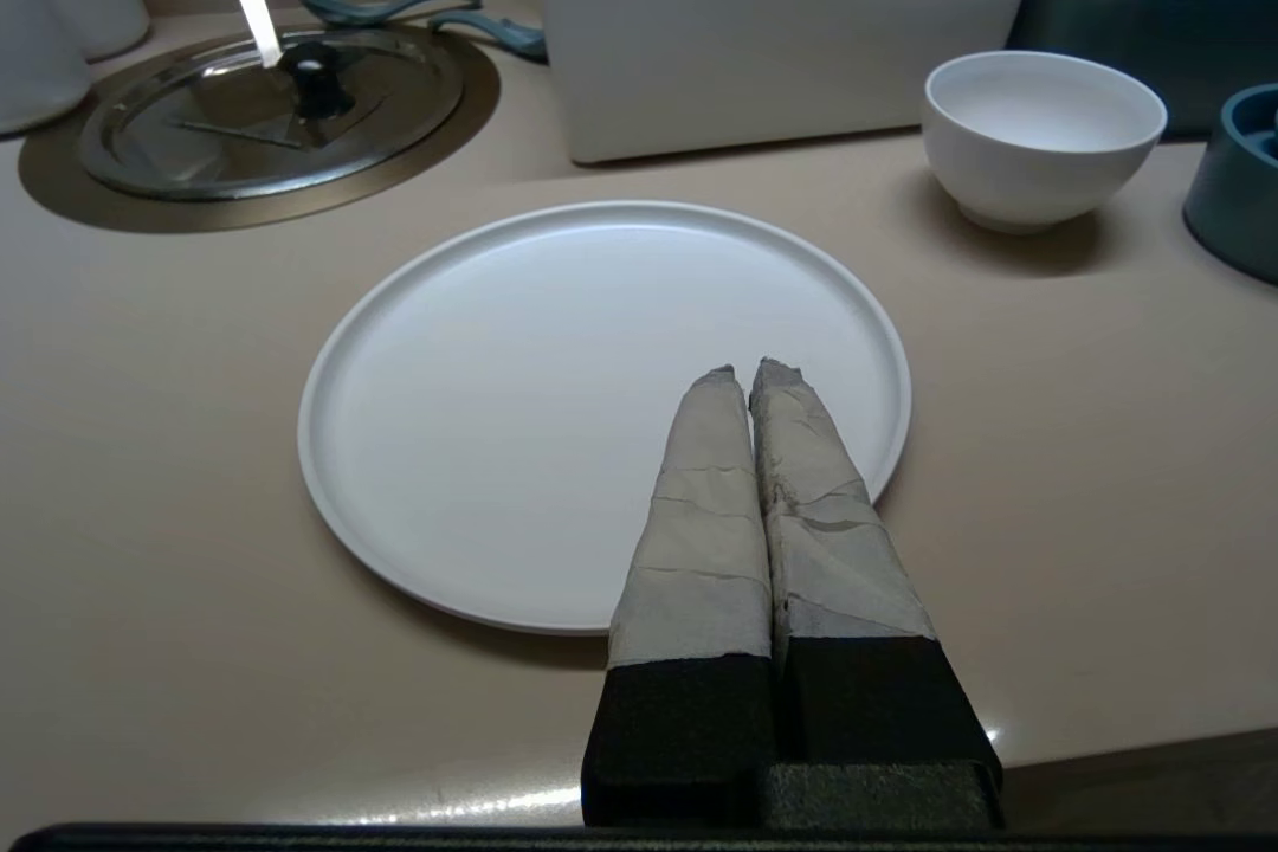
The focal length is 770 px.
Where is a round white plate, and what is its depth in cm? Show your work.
Pixel: (505, 368)
Opposite edges: (334, 531), (852, 274)
Size in pixels = sqrt((852 - 334)^2 + (531 - 274)^2) = 578 px
Actual size ≈ 24.2 cm
Depth = focal length * actual size / size in pixels = 770 * 24.2 / 578 = 32.2 cm
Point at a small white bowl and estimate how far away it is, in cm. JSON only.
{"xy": [1041, 122], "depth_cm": 42.3}
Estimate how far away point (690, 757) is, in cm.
7.1
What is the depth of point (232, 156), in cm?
47.2
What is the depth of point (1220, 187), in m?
0.381
